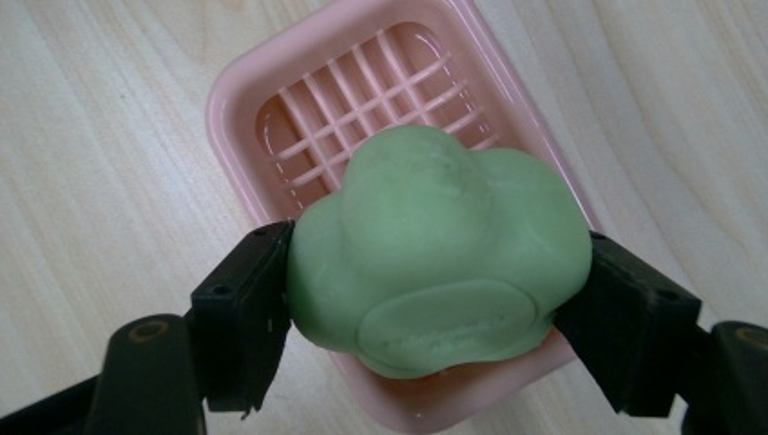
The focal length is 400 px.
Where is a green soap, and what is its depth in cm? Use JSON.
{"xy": [441, 252], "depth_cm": 6.4}
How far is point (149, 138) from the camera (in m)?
0.145
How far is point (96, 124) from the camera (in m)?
0.146
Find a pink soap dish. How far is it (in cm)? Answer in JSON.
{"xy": [383, 64], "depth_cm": 12.6}
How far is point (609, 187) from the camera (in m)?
0.140
